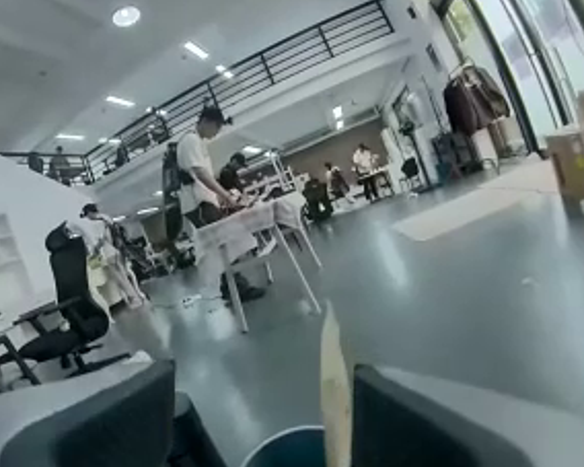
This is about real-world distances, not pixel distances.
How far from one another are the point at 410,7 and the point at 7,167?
6392 millimetres

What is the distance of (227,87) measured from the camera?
19.320 ft

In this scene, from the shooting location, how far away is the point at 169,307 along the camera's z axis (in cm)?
350.3

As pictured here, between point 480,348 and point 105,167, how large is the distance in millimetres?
7910

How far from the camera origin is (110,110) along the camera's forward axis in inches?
271.27

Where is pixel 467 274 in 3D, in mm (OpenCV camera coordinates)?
(935, 221, 1555)

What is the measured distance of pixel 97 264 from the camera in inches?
167.94

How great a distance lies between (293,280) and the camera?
108.65 inches

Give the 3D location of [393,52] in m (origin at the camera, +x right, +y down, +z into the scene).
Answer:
(1.874, -3.194, 4.971)

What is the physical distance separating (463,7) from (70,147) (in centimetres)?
961.0

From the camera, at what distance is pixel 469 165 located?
442.1 centimetres

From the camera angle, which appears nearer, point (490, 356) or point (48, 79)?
point (490, 356)

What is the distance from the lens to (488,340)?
1.01 meters

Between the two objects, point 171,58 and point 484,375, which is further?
point 171,58

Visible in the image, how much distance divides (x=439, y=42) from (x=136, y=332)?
546.7 cm

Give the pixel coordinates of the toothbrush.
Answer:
(334,398)

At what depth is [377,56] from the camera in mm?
5036

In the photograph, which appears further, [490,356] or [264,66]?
[264,66]
